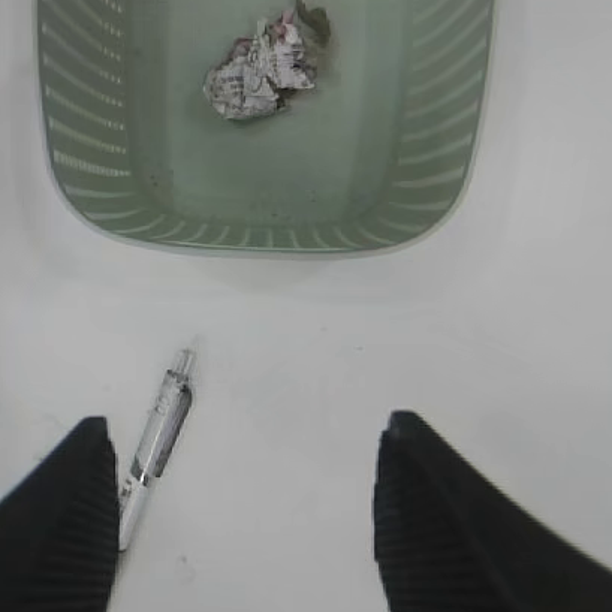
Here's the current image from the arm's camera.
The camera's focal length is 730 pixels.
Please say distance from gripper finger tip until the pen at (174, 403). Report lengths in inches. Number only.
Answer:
8.6
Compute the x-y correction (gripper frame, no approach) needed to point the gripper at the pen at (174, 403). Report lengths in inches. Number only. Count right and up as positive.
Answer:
[-1.1, -4.6]
